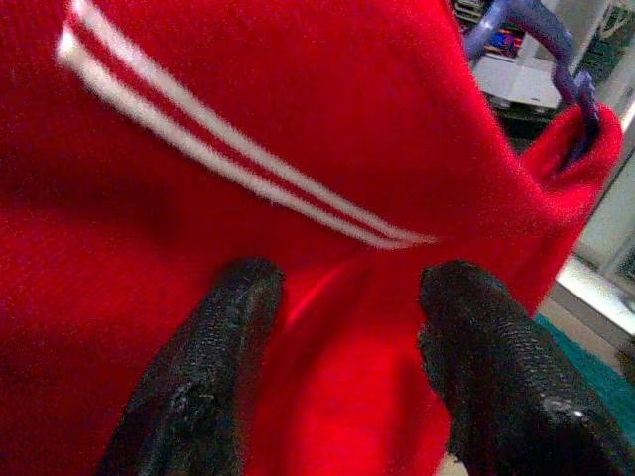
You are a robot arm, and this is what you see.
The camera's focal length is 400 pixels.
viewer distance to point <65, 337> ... 82 mm
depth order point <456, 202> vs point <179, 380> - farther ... point <456, 202>
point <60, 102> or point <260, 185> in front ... point <60, 102>
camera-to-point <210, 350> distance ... 66 mm
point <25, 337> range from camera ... 78 mm
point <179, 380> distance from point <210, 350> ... 7 mm
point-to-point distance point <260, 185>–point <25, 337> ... 56 mm
